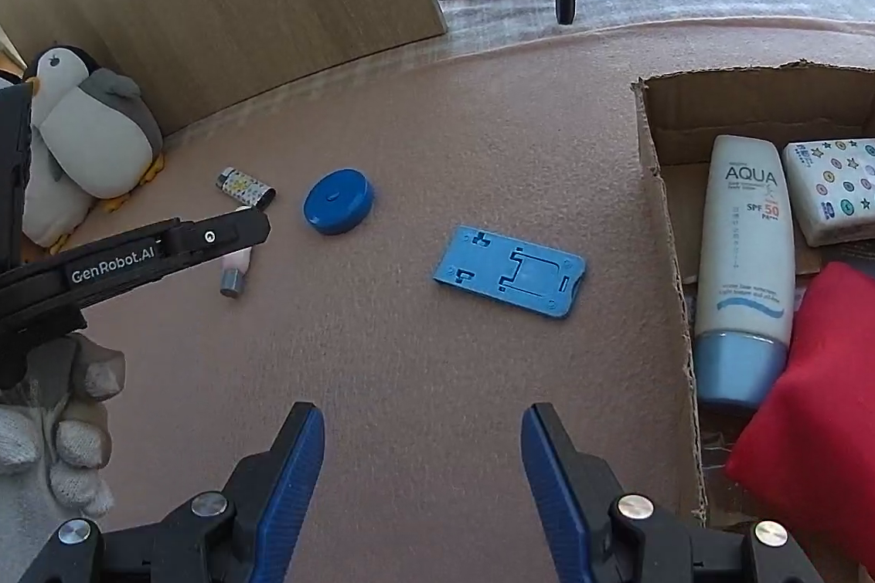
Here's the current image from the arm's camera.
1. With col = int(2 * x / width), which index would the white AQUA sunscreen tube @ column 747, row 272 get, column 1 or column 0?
Column 1.
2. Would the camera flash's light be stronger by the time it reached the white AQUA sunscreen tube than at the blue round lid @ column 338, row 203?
Yes.
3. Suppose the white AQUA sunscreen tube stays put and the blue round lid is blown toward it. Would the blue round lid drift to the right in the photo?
Yes.
